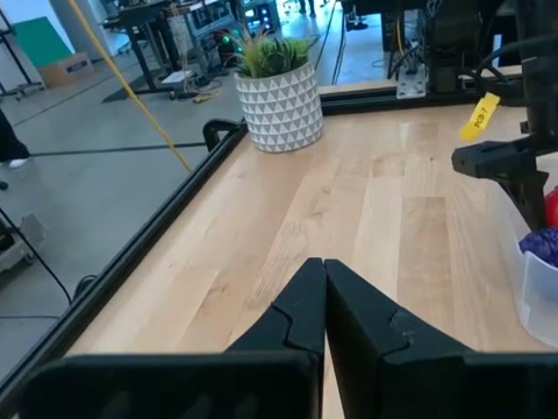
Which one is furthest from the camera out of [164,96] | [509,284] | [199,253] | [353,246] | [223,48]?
[223,48]

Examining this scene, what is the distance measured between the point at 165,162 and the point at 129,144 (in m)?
0.677

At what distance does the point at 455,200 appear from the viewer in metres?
0.427

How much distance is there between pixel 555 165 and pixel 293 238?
0.326 meters

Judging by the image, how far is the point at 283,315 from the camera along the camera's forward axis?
2.79 inches

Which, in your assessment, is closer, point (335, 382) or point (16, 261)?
point (335, 382)

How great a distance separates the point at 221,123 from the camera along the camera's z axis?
71.0cm

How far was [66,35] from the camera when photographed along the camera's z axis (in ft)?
18.457

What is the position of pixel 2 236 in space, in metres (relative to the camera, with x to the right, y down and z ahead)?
(-1.464, 0.145, 2.032)

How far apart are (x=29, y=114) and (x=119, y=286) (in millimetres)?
5682

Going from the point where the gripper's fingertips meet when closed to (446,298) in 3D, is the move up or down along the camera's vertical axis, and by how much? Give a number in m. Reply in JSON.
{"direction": "down", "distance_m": 0.057}

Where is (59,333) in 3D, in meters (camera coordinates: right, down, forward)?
(-0.211, 0.120, 0.367)

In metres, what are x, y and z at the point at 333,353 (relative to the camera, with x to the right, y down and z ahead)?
(0.014, 0.036, 0.093)

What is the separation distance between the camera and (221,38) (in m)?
4.779

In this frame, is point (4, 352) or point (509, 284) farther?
point (4, 352)

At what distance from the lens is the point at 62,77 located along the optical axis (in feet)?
18.428

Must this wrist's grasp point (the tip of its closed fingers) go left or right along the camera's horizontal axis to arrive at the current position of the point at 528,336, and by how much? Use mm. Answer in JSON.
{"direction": "right", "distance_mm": 176}

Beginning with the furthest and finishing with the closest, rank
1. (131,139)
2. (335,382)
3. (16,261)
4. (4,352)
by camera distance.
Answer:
(131,139), (16,261), (4,352), (335,382)

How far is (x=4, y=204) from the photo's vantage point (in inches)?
112.18

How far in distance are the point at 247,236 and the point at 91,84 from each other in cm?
601.7

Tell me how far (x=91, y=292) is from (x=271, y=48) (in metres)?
0.411

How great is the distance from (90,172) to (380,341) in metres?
3.308

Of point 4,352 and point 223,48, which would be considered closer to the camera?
point 4,352

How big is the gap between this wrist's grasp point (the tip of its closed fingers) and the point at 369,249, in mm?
295

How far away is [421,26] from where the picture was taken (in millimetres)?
602

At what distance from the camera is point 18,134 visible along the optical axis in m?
4.346

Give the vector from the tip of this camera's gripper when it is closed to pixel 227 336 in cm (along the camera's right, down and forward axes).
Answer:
(-6.0, 9.5, 23.2)
